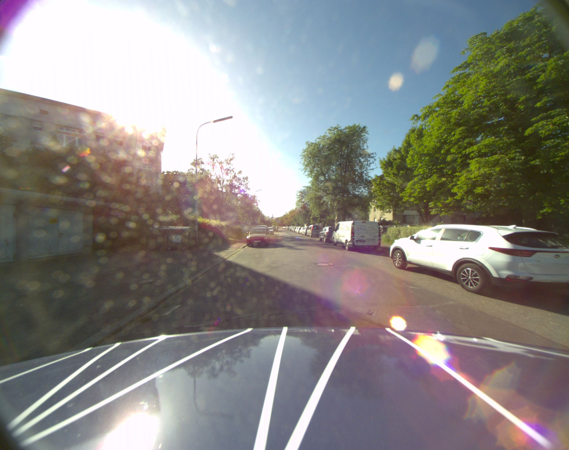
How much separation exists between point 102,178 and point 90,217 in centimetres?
258

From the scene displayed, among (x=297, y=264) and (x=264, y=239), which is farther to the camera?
(x=264, y=239)

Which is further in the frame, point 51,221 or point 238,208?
point 238,208

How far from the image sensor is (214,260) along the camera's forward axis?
32.8 feet

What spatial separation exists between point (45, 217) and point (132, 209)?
3.66 m

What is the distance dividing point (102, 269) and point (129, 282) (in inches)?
104

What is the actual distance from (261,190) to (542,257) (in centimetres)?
3919

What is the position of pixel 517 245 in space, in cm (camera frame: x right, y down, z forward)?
(487, 39, 419)

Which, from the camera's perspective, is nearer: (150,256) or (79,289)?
(79,289)

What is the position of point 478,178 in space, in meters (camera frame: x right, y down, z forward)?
(7.25, -1.82, 7.50)

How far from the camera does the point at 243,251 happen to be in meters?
13.6

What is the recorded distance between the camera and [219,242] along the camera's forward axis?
1902 centimetres

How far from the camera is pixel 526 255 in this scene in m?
4.01

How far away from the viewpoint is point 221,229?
19402mm

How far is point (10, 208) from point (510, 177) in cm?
1961

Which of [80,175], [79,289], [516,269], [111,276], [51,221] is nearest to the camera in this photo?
[516,269]

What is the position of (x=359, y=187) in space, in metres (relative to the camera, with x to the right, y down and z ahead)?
(13.15, -7.08, 35.65)

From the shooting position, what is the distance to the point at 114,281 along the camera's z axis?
19.5 feet

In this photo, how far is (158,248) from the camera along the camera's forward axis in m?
11.3

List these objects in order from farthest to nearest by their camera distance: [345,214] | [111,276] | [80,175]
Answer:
[345,214]
[80,175]
[111,276]

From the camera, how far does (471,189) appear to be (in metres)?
7.85

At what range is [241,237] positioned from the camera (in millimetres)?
27204

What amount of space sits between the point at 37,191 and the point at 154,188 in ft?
64.8
